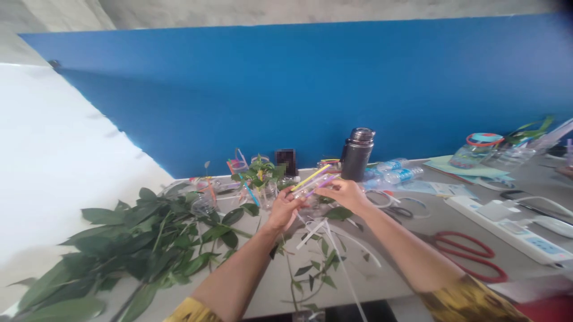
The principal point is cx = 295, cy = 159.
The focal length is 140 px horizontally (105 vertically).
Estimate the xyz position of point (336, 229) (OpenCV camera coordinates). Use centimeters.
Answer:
(10.8, 24.2, 36.9)

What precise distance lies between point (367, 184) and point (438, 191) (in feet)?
0.765

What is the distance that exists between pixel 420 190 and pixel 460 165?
0.330 metres

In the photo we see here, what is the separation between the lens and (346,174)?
56.4cm

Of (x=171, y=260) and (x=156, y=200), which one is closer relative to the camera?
(x=171, y=260)

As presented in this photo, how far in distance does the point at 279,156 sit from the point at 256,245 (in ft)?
1.203

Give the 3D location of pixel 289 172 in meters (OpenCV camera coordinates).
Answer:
(-0.022, 0.067, 0.591)

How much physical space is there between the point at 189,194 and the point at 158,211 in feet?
0.358

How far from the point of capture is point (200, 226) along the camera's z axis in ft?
1.314

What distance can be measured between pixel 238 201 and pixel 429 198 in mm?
635

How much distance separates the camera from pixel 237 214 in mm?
424

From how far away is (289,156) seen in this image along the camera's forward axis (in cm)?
57.0

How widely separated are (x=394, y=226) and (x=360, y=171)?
28.3 cm

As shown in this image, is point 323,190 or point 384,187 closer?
point 323,190

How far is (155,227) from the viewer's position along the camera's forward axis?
37.0 centimetres

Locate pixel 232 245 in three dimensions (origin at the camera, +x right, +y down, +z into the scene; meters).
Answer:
(-0.147, 0.269, 0.334)

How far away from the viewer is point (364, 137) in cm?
43.7

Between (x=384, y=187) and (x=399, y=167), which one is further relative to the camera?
(x=399, y=167)

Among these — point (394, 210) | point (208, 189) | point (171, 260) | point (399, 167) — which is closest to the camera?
point (171, 260)

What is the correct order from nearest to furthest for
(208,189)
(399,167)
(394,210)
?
(394,210) → (208,189) → (399,167)

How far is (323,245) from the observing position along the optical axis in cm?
33.8

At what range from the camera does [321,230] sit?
36.9cm

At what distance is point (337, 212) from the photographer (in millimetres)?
424
